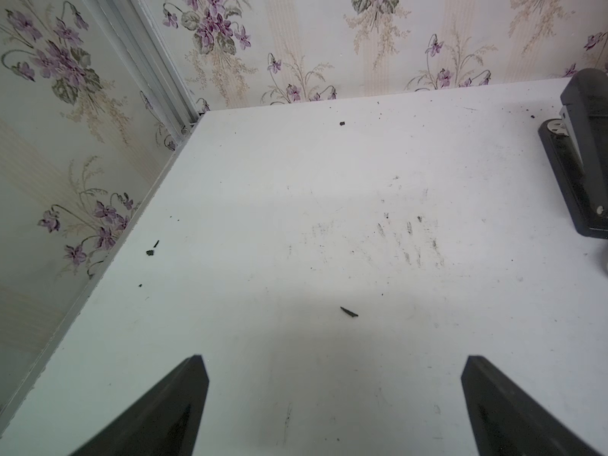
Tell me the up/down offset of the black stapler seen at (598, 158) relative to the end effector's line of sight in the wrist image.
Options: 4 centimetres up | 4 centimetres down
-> 4 centimetres up
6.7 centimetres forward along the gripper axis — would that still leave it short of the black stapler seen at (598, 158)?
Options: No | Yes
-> Yes
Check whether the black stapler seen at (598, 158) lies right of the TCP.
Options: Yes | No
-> Yes
